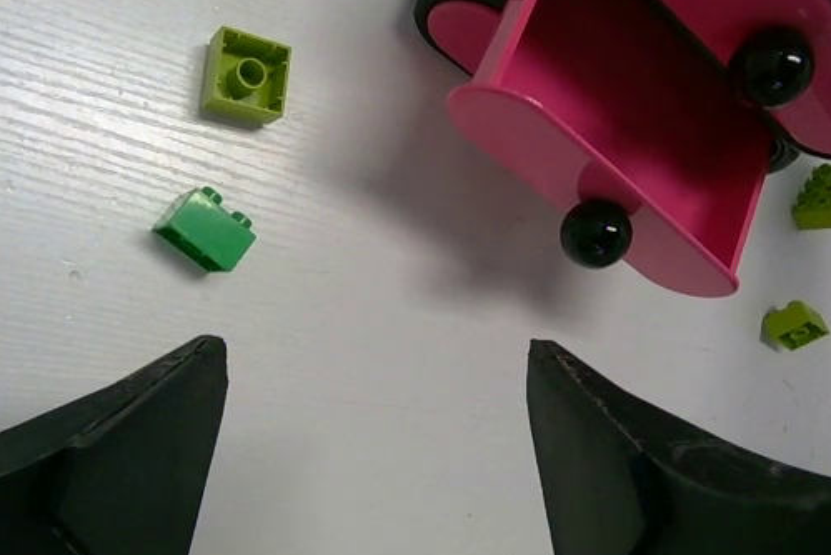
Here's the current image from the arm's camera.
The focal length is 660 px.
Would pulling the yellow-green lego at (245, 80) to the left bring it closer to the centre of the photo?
no
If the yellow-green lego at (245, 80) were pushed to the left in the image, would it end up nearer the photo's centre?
no
